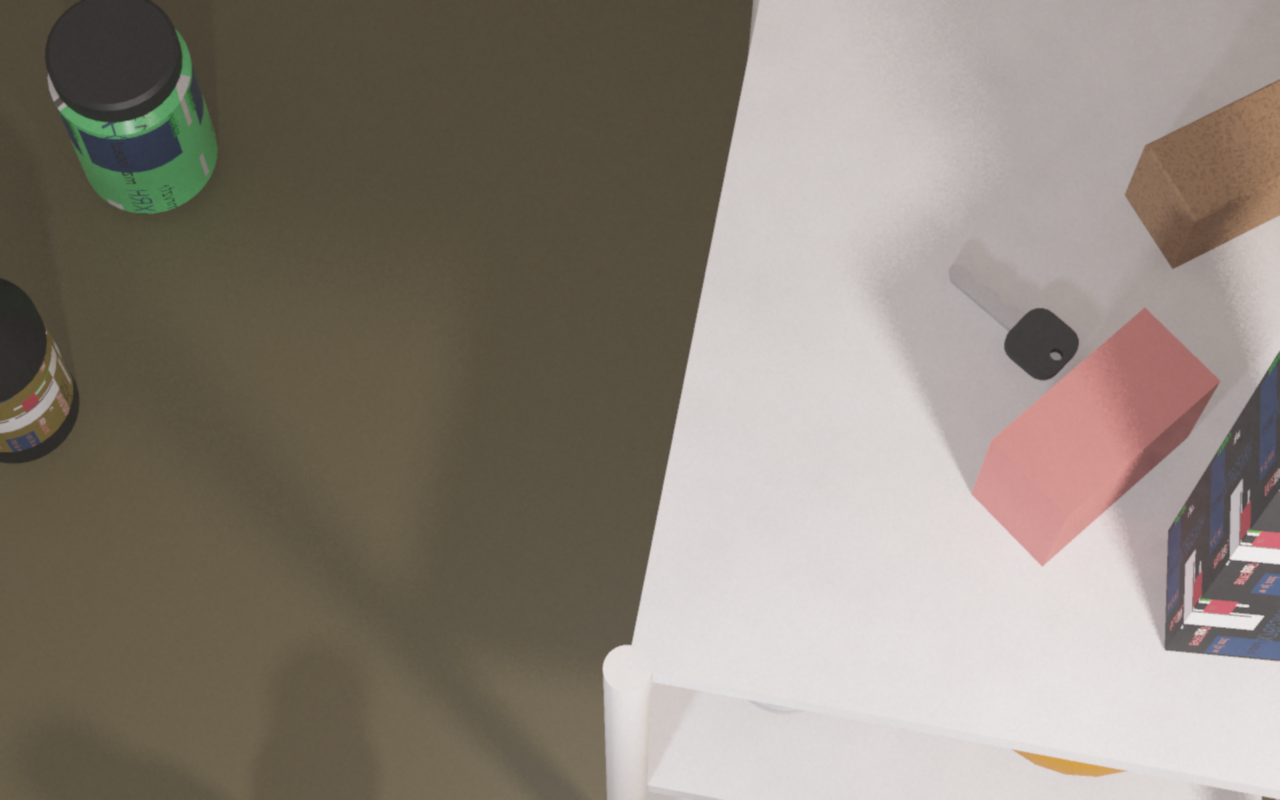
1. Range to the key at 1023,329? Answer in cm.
83.3
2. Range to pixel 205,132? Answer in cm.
116.9
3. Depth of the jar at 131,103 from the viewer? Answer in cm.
110.0
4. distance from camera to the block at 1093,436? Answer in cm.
77.2
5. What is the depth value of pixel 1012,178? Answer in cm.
85.5
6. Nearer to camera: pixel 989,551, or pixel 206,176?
pixel 989,551
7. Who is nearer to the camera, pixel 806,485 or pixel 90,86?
pixel 806,485
